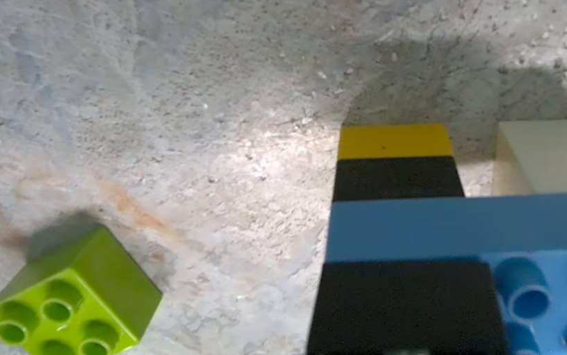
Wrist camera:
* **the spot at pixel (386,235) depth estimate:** 3.6 in
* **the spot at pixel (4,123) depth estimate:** 6.2 in
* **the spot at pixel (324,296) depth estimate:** 3.2 in
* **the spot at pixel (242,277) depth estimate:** 6.9 in
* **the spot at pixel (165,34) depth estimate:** 5.3 in
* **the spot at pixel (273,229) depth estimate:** 6.4 in
